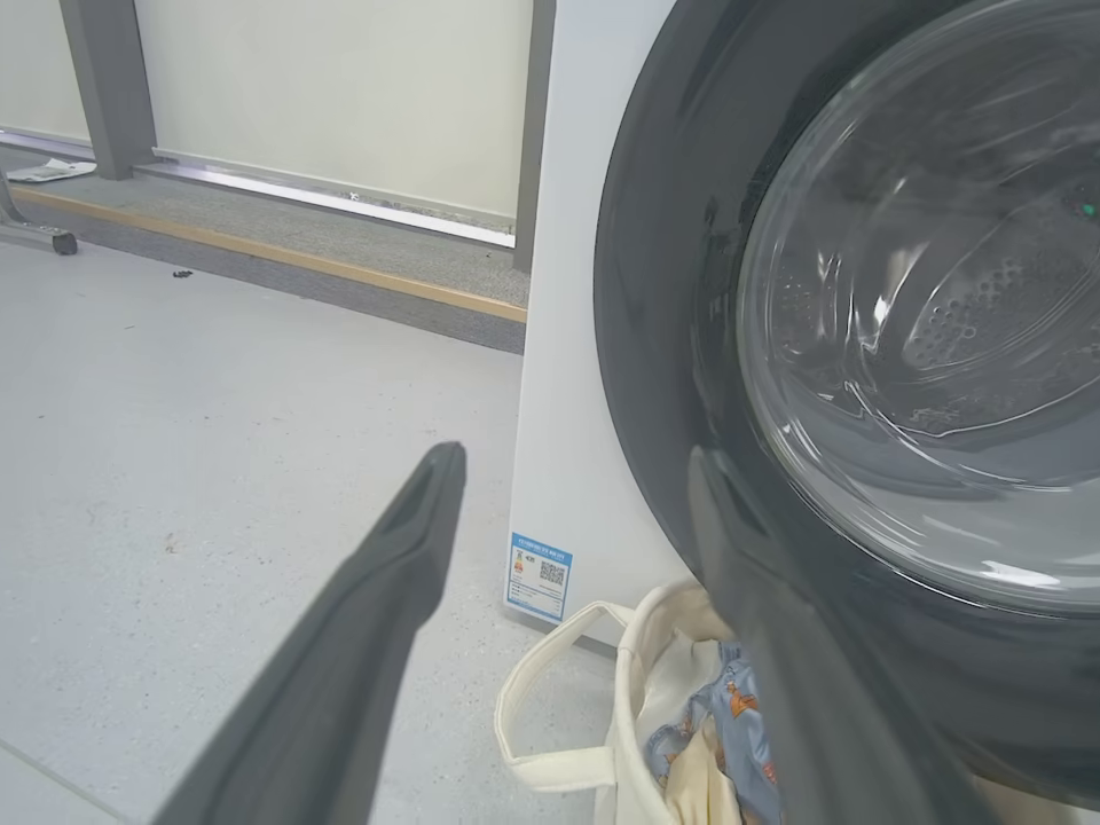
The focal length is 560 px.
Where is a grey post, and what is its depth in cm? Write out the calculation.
Position in the image: (109, 79)
Edge pixels: (79, 92), (147, 79)
Size in the image = √((147 − 79)² + (92 − 79)²) = 69 px
Real size ≈ 15.6 cm
Distance = focal length × real size / size in the image = 560 × 15.6 / 69 = 126.6 cm
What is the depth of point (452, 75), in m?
1.176
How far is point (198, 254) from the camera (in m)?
1.247
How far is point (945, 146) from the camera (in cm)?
31.7
